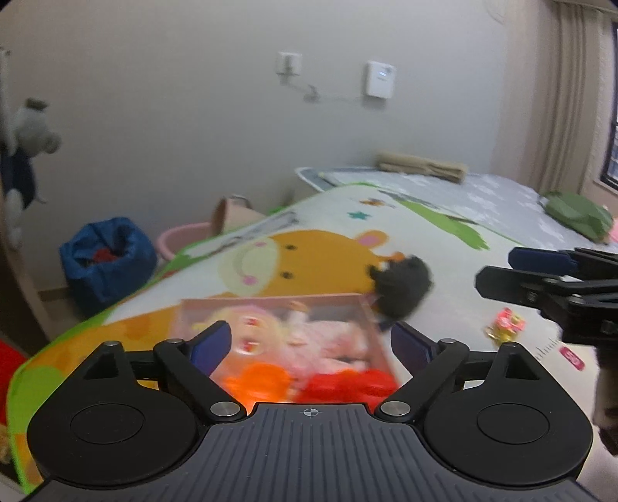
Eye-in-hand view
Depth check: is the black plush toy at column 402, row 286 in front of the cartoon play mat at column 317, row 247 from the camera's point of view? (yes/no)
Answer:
Yes.
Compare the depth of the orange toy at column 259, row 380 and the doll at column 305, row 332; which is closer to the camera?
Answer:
The orange toy.
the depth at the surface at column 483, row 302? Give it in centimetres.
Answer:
I'd say 39.5 centimetres.
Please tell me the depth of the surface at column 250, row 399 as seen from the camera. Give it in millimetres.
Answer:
Around 206 millimetres.
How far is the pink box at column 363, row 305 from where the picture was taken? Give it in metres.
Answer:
That's 0.295 metres.
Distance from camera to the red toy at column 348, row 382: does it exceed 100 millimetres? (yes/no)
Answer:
Yes.
